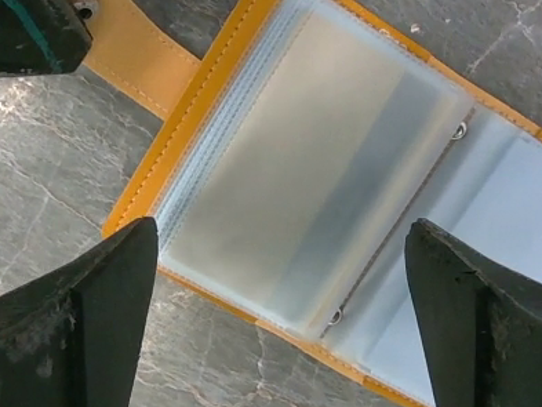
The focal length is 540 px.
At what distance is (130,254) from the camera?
0.13 m

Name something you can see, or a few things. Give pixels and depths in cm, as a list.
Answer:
- card holder [373,193]: 16.9 cm

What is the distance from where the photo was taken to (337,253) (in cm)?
17.5

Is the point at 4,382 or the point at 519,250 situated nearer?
the point at 4,382

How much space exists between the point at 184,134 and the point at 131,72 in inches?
0.94

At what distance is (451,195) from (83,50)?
4.57 inches

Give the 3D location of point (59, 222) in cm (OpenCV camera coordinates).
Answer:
(-6.7, 0.6, 17.4)

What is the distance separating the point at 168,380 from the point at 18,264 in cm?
6.3

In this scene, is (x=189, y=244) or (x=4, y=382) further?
(x=189, y=244)

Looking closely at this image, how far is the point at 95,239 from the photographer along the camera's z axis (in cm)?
17.6

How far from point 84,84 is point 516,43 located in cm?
13.6

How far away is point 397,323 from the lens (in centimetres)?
18.0

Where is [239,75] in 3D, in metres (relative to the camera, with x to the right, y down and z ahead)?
(-0.010, -0.039, 0.162)

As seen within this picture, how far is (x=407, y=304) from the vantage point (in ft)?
0.59

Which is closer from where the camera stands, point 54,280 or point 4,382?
point 4,382

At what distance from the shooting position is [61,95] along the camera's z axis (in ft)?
0.54

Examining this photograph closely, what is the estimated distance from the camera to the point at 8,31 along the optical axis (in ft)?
0.38

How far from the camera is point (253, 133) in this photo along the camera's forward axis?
16.4 cm
